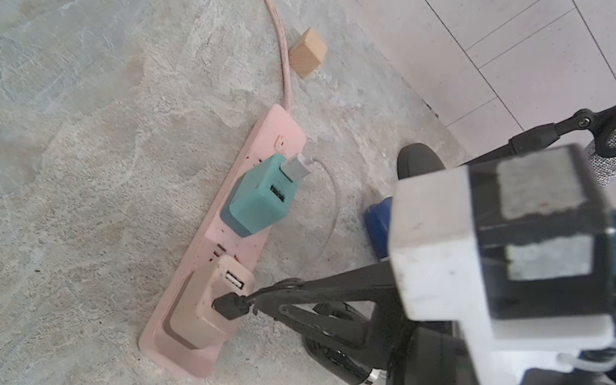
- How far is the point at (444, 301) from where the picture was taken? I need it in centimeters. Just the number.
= 11.2
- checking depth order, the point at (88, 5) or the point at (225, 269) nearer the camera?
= point at (225, 269)
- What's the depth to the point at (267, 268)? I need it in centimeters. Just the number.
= 31.9
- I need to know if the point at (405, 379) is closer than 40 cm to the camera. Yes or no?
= Yes
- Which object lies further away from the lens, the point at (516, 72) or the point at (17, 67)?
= point at (516, 72)
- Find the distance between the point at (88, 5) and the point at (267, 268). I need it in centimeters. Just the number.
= 22.8
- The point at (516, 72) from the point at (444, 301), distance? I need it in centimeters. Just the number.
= 64.2
